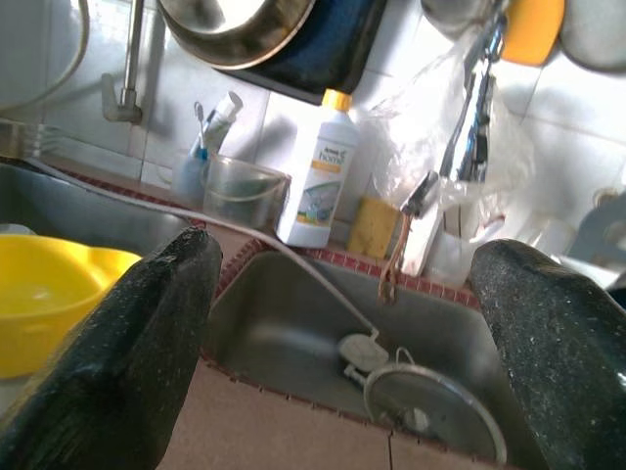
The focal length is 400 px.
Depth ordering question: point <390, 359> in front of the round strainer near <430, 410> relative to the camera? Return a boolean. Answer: false
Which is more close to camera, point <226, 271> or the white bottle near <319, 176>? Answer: Comparing point <226, 271> and the white bottle near <319, 176>, the smaller distance from the camera belongs to point <226, 271>.
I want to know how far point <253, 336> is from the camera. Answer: The z-distance from the camera to point <253, 336> is 59.7 centimetres.
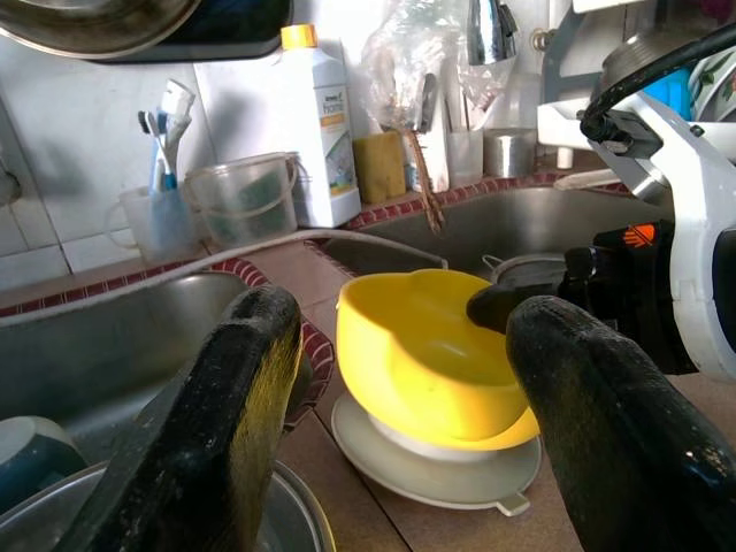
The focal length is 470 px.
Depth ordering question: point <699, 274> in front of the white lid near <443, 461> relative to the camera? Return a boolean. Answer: true
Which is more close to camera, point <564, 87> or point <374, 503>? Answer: Comparing point <564, 87> and point <374, 503>, the smaller distance from the camera belongs to point <374, 503>.
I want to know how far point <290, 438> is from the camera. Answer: The z-distance from the camera to point <290, 438> is 24.4 centimetres.
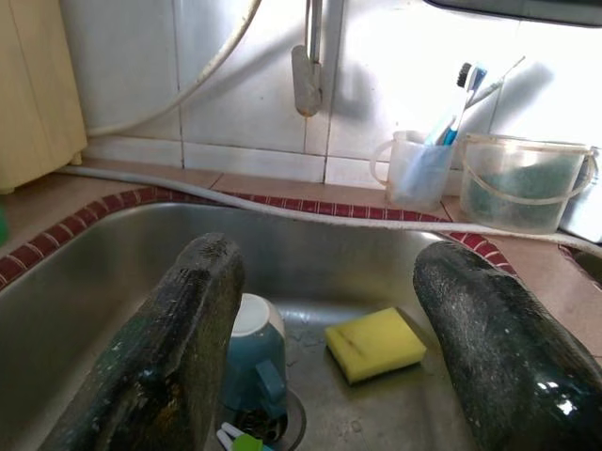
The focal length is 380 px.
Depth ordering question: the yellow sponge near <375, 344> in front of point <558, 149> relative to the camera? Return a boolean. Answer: false
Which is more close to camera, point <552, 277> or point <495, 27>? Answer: Comparing point <552, 277> and point <495, 27>, the smaller distance from the camera belongs to point <552, 277>.
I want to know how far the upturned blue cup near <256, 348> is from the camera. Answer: The z-distance from the camera to the upturned blue cup near <256, 348> is 33.4 centimetres.
